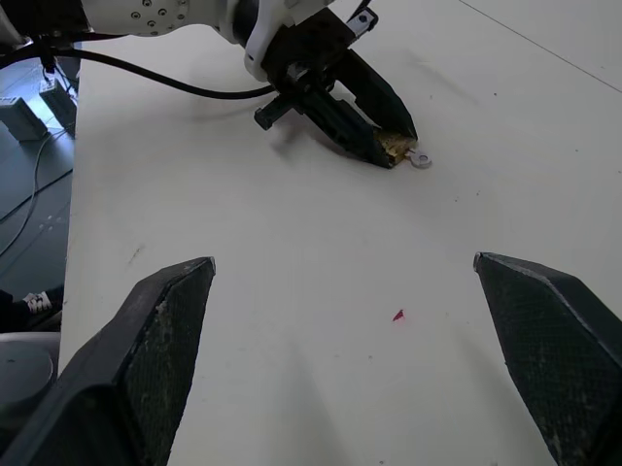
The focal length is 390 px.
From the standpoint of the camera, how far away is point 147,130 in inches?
12.31

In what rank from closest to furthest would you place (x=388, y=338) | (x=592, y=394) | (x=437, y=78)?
(x=592, y=394)
(x=388, y=338)
(x=437, y=78)

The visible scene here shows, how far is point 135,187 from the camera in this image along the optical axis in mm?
273

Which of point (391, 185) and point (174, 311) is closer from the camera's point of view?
point (174, 311)

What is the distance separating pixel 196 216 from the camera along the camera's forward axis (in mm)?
247

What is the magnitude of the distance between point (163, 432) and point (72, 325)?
0.574ft

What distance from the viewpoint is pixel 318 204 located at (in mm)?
238

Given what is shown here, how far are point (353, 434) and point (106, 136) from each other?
29.4 cm

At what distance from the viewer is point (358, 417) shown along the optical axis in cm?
16.1

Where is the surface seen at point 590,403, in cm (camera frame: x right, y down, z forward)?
(4.7, 2.8, 6.2)

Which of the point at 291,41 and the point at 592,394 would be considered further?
the point at 291,41

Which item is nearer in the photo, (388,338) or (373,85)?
(388,338)

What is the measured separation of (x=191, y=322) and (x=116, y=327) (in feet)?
0.074

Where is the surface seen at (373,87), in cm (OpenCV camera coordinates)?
(4.6, -9.8, 25.8)

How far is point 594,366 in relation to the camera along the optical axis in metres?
0.061

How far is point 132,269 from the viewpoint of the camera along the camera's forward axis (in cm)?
22.8

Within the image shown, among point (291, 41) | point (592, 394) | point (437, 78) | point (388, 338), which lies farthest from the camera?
point (437, 78)

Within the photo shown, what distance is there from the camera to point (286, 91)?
257mm

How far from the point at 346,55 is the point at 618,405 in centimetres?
25.1

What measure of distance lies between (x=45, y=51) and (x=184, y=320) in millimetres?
265

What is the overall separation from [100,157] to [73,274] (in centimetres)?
11.1

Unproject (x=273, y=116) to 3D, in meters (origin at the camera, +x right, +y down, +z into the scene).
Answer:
(-0.021, -0.076, 0.253)

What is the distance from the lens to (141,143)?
304 millimetres
